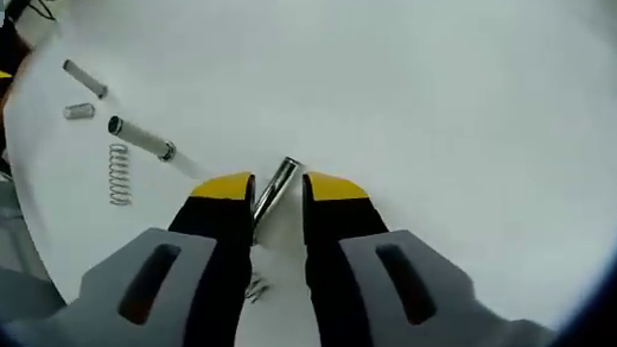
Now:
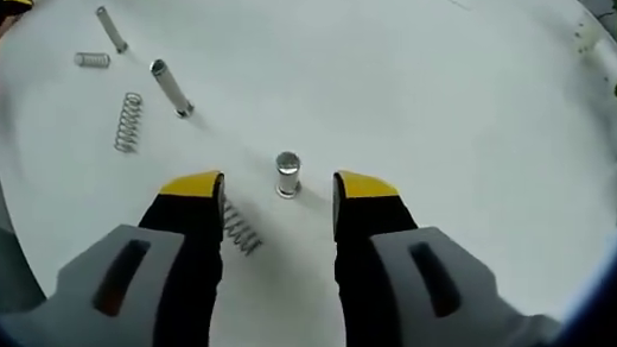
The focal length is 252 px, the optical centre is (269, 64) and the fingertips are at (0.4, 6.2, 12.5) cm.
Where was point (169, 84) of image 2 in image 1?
[137, 135]
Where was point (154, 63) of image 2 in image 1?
[110, 121]
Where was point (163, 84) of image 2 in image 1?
[127, 139]
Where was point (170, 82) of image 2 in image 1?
[137, 133]
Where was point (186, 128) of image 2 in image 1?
[170, 172]
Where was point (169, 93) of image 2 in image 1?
[141, 143]
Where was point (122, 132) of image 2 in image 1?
[115, 185]
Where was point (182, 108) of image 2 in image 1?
[162, 152]
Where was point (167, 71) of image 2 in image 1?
[128, 125]
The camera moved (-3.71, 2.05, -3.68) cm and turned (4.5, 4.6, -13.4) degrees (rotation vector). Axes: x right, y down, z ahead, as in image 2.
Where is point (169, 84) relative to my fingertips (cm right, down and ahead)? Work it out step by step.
Match in image 1: (137, 135)
Lens distortion: too large to triangulate
Depth ≈ 16.6 cm
Right of the camera ≈ -7.0 cm
Down from the camera ≈ 1.4 cm
Offset = (right, down, depth) - fingertips = (-7.0, 1.4, 16.6) - (0.4, 6.2, 12.5) = (-7.4, -4.8, 4.1) cm
Between the fingers? no
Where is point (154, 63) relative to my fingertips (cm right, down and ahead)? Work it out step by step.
Match in image 1: (110, 121)
Lens distortion: too large to triangulate
Depth ≈ 15.7 cm
Right of the camera ≈ -7.7 cm
Down from the camera ≈ -0.1 cm
Offset = (right, down, depth) - fingertips = (-7.7, -0.1, 15.7) - (0.4, 6.2, 12.5) = (-8.1, -6.3, 3.2) cm
Between the fingers? no
